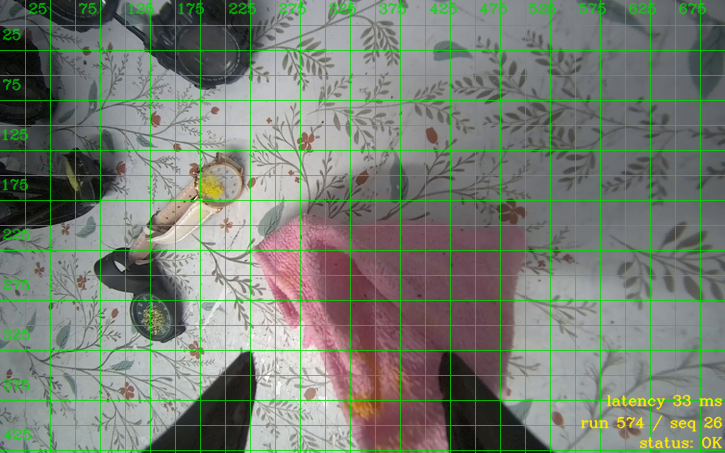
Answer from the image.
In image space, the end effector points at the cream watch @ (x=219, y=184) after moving up.
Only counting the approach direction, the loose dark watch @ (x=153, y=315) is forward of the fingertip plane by 8.7 centimeters.
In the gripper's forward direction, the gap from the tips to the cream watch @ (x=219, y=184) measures 10.9 centimeters.
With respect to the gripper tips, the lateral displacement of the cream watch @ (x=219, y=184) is 9.5 centimeters to the left.
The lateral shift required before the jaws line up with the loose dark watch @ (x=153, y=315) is 16.0 centimeters to the left.
